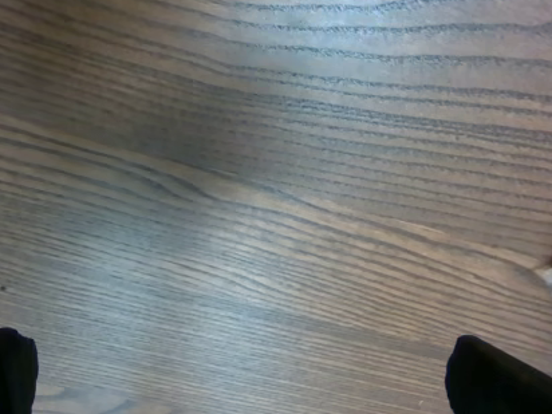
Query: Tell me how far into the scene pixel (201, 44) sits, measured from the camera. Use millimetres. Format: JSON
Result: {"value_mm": 190}
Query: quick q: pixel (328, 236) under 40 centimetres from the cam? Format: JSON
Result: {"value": true}
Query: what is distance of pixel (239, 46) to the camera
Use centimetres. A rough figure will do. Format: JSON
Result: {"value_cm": 19}
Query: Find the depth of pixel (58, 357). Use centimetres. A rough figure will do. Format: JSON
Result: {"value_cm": 25}
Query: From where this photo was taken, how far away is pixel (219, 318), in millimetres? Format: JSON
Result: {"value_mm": 252}
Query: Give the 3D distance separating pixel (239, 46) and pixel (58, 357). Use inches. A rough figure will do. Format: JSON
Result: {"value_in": 8}
